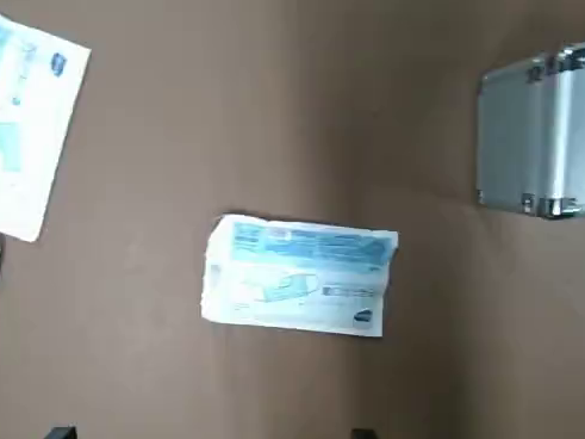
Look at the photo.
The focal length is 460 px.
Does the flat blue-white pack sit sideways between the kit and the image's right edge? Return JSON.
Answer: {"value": "no"}
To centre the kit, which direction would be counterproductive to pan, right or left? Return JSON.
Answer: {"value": "left"}
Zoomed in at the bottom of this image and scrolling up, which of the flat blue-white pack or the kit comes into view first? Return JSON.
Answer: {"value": "the flat blue-white pack"}
